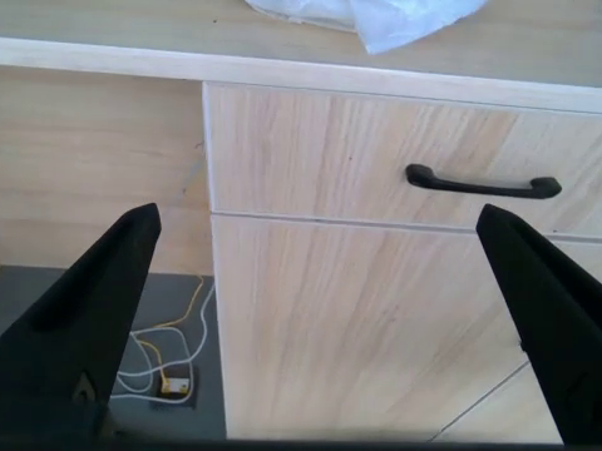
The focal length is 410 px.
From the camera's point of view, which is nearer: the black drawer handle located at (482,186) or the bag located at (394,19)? the bag
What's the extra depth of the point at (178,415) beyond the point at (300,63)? approximately 726 mm
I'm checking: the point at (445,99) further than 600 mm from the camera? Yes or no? no
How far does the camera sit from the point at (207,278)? approximately 1230 mm
